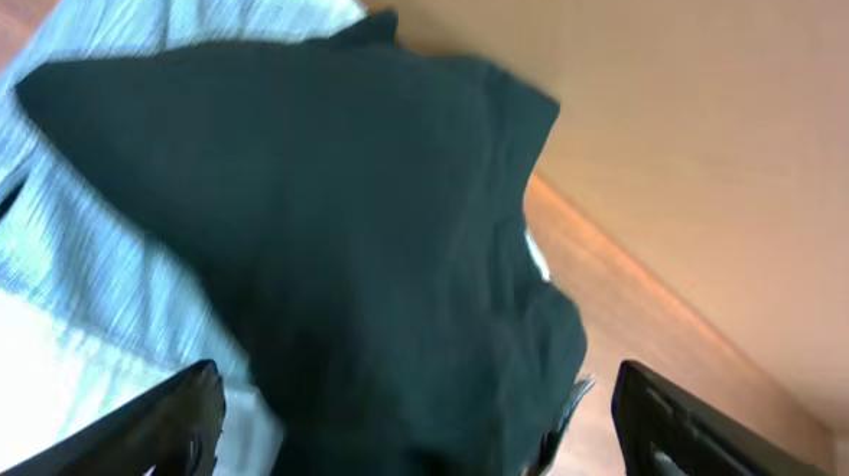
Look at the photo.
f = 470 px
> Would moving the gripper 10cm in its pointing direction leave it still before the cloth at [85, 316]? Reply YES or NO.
NO.
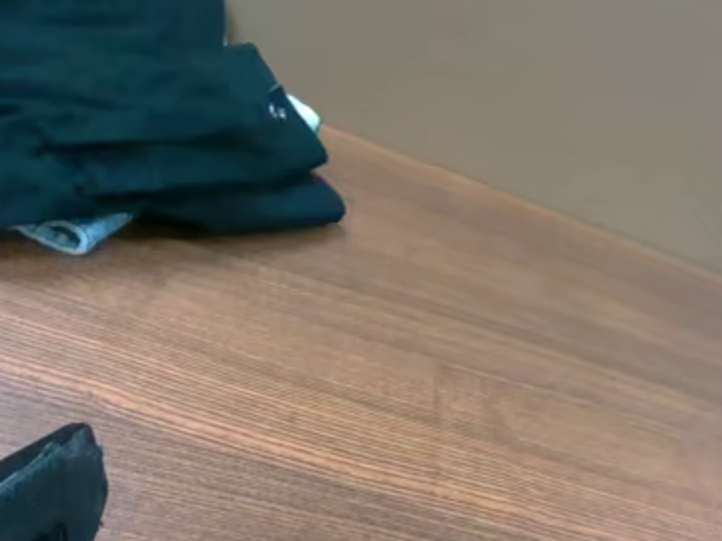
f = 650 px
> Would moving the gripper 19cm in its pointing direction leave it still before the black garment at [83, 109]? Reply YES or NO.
YES.
